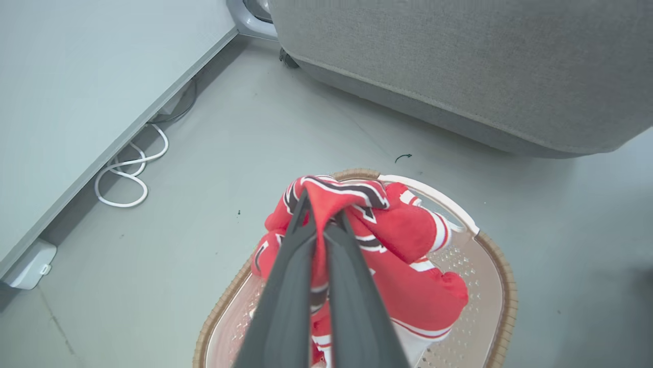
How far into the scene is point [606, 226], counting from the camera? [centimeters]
36.3 cm from the camera.
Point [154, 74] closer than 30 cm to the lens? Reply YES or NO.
NO
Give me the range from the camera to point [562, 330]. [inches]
Point [562, 330] sits about 12.5 in away.
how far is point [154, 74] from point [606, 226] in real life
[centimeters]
It comes to 85.7 cm.
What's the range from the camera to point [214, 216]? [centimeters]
Looks like 47.2 cm.
